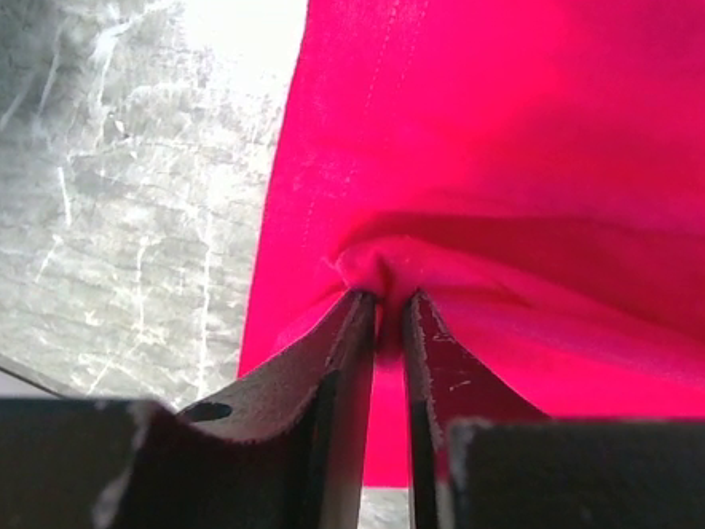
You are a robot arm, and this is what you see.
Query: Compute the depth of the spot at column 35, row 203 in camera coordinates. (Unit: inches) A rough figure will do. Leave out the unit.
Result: 8
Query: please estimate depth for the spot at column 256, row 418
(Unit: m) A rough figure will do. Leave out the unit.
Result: 0.07
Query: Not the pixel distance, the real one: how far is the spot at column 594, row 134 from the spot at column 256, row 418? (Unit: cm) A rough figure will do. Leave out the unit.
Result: 11
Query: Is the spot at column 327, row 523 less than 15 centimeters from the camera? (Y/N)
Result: Y
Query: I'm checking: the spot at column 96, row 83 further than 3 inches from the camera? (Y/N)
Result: Y
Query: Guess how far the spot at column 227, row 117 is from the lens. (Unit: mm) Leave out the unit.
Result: 172
